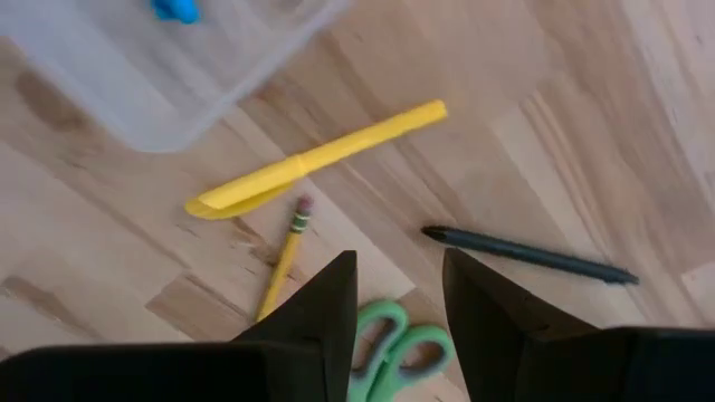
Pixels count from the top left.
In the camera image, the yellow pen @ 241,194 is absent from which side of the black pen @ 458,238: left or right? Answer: Right.
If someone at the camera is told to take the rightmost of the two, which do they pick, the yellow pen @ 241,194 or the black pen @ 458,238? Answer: The black pen.
